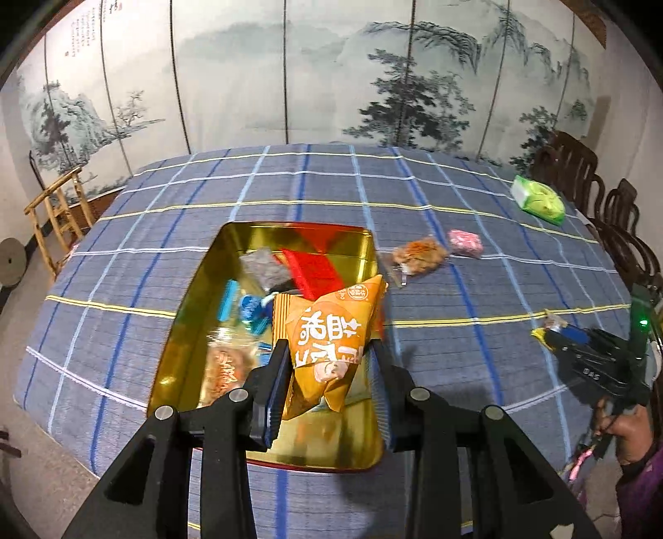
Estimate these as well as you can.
Which sits in front relative to the camera, the pink packet seen at x=466, y=243 or the green pack seen at x=539, y=199?
Answer: the pink packet
Find the depth of the gold tin seen at x=195, y=286. I need it in inches.
Answer: 8.8 inches
Please report the distance between the lens and the orange snack bag seen at x=332, y=336. I need it in inches.
Answer: 3.9 inches
Report the depth value at the point at x=536, y=323. I need it in inches.
Answer: 10.0 inches
Quick one: how much further out is the point at x=208, y=236 than the point at x=155, y=345? I need it in inches.
Answer: 4.4 inches
